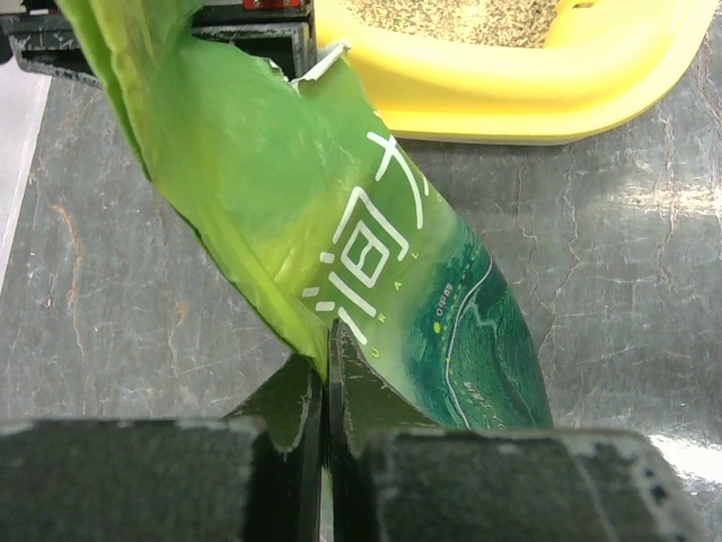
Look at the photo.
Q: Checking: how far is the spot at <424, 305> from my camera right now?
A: ~16.9 centimeters
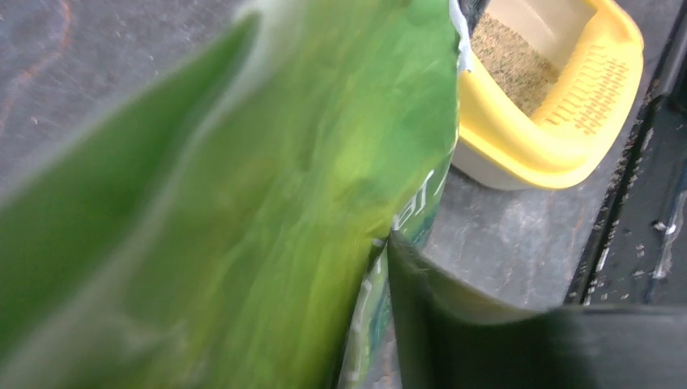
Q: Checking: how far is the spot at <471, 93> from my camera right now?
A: ~29.7 centimeters
